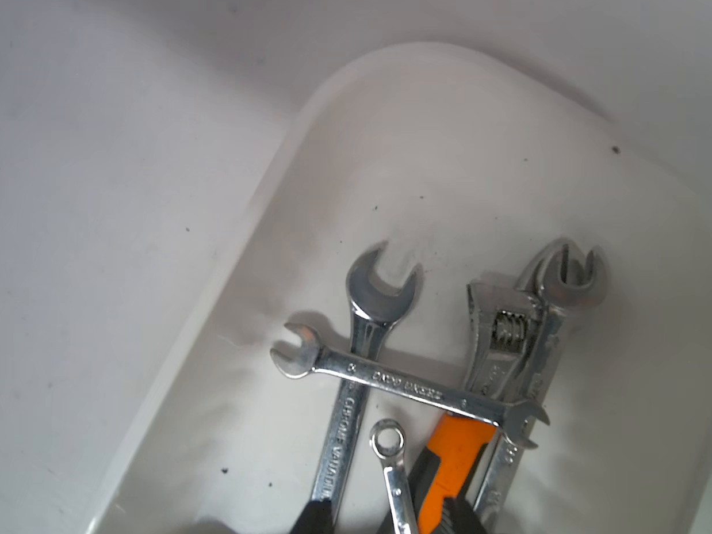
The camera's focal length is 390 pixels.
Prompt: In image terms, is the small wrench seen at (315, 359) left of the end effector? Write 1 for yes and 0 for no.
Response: 1

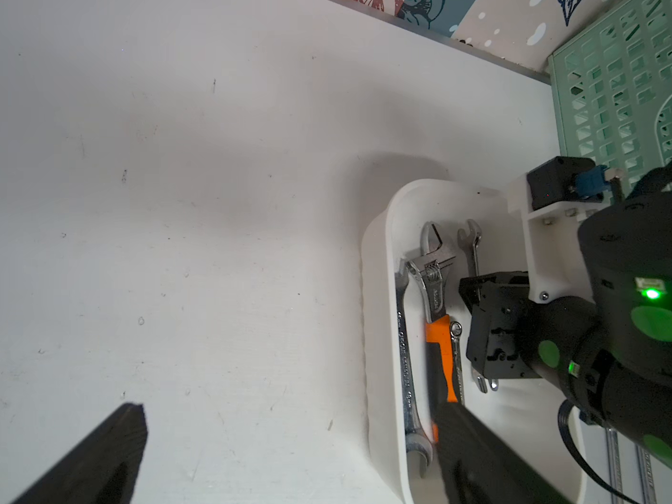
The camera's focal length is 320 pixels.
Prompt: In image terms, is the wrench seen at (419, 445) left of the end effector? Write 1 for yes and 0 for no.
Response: 0

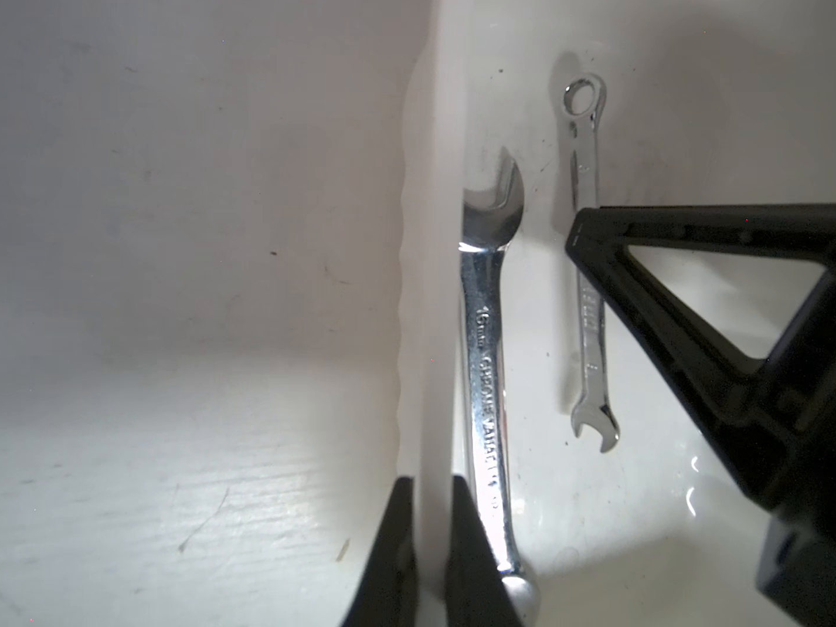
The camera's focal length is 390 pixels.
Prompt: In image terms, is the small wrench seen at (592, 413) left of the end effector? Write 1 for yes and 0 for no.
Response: 0

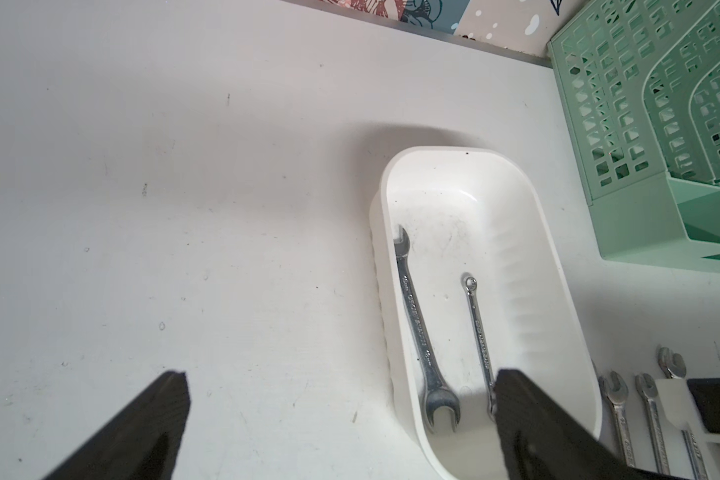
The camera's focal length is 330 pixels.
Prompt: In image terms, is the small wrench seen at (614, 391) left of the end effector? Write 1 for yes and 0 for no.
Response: 0

